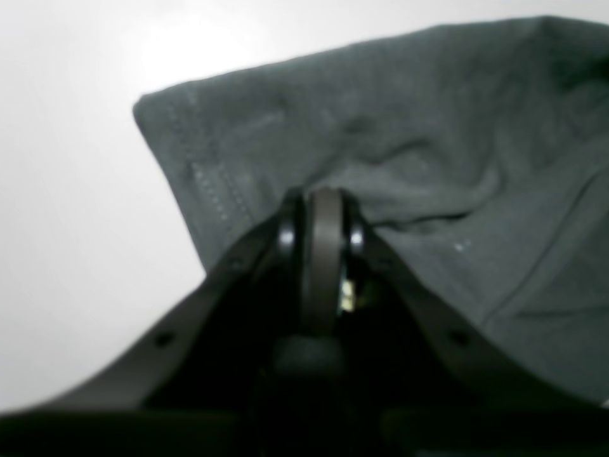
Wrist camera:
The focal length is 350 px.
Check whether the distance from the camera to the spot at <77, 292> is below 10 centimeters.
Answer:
Yes.
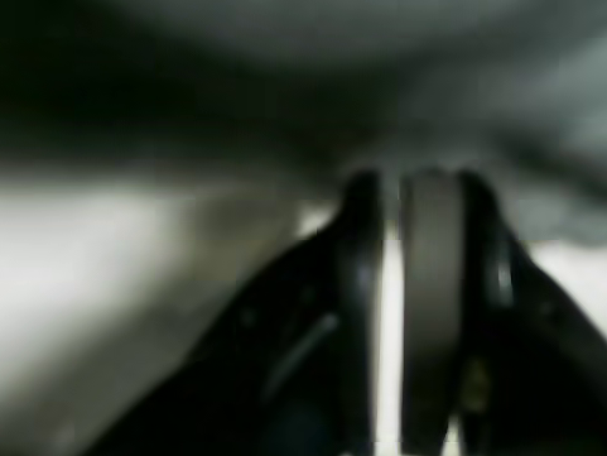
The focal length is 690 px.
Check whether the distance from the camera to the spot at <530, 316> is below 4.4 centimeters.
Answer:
No.
